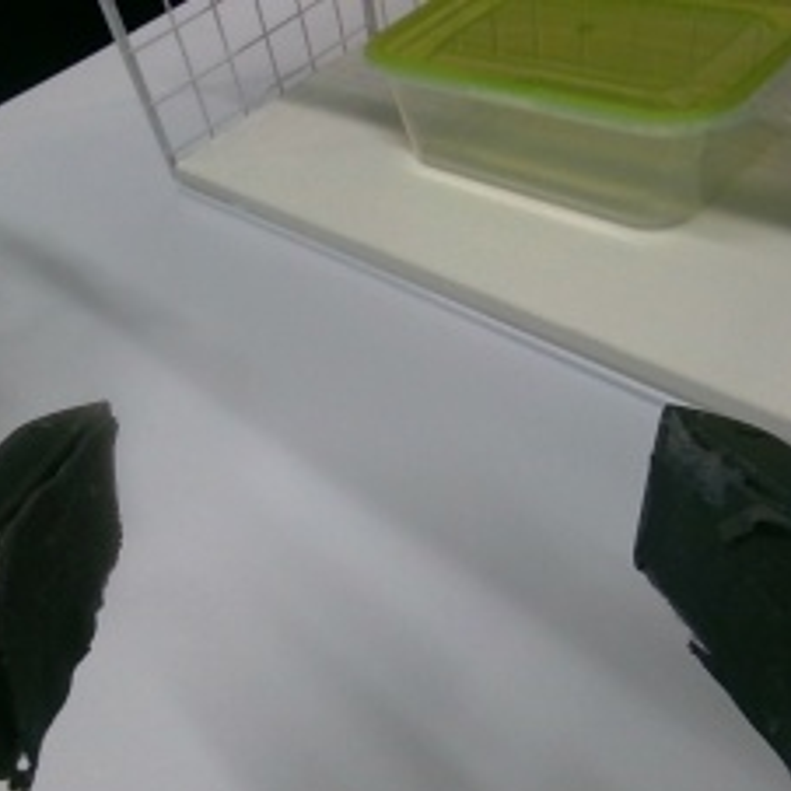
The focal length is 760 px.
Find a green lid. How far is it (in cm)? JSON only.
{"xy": [635, 43], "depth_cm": 32.7}
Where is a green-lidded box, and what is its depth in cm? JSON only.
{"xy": [596, 103], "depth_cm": 23.9}
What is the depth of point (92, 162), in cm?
44.3
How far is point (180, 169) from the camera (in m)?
0.38
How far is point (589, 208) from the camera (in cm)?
28.1
